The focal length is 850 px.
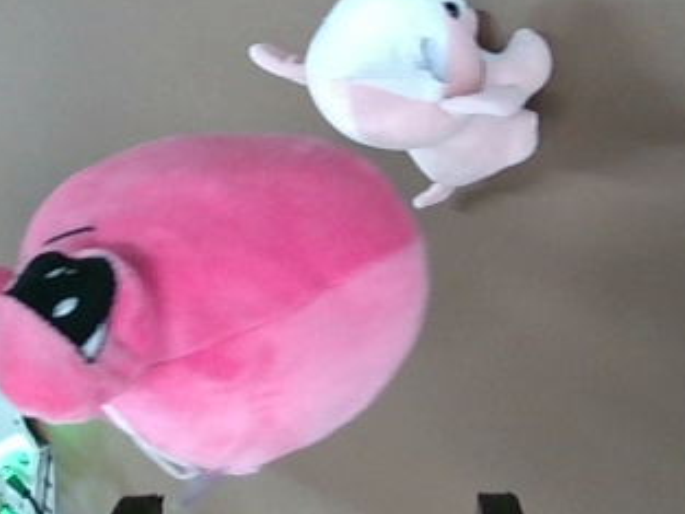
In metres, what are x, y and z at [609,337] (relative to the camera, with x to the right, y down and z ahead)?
(0.191, 0.057, 0.601)

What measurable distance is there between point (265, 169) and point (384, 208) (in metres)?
0.053

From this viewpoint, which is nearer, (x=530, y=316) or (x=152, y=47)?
(x=530, y=316)

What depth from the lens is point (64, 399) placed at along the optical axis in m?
0.288

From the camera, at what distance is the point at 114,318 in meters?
0.293

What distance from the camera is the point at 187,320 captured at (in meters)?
0.306

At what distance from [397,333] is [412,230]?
45 mm

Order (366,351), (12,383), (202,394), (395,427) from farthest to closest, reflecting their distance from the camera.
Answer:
(395,427)
(366,351)
(202,394)
(12,383)

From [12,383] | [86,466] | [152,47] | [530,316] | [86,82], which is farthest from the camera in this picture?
[86,466]

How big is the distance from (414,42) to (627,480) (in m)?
0.363

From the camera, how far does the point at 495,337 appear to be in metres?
0.658

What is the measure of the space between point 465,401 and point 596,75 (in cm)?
28.1

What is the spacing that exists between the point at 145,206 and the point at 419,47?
0.210 m

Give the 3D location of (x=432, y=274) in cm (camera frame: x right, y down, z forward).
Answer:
(7.2, 1.3, 68.0)

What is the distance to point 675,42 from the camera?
0.525 metres

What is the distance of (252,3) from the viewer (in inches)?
28.57

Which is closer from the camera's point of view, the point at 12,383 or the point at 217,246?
the point at 12,383

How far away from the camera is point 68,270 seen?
11.67 inches

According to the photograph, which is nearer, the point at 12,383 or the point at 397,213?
the point at 12,383

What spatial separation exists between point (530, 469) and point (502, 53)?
0.324 meters

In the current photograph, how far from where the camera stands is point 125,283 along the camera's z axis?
298mm

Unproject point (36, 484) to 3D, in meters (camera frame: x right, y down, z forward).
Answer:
(-0.387, 0.287, 1.094)

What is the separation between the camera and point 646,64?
0.540m
